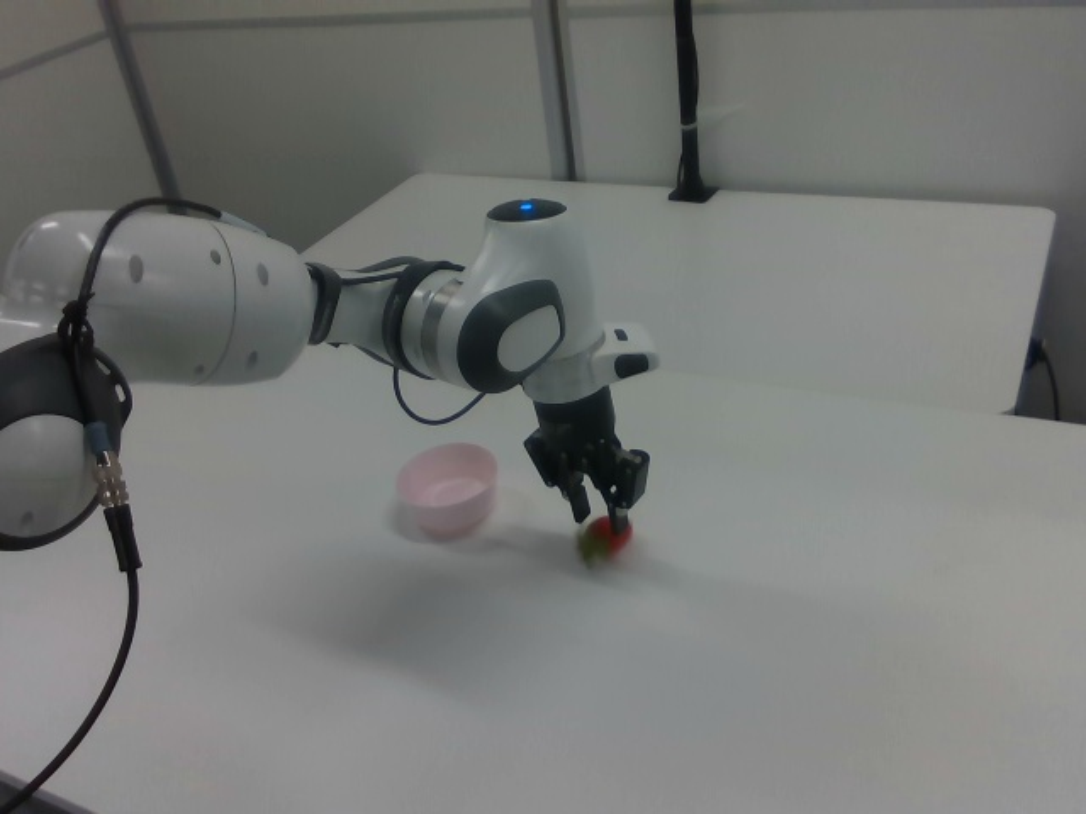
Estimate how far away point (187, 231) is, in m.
0.640
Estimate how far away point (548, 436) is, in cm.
97.8
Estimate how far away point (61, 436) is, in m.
0.535
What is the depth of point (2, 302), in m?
0.607
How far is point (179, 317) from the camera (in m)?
0.621
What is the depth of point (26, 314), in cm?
58.8
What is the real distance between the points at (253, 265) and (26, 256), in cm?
13.0
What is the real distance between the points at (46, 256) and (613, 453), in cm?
54.4
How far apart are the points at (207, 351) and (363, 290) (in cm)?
24.4
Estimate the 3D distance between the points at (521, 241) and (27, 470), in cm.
44.0
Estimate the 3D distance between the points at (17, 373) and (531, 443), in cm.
57.4
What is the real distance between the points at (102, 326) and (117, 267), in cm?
3.6
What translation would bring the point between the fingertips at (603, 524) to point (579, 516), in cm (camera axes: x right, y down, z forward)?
-2.4, -0.8, 0.4
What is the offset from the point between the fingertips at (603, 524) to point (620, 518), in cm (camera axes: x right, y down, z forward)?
1.5, -1.1, -3.5
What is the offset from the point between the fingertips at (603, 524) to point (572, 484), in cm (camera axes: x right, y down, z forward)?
-3.2, -4.3, -1.0
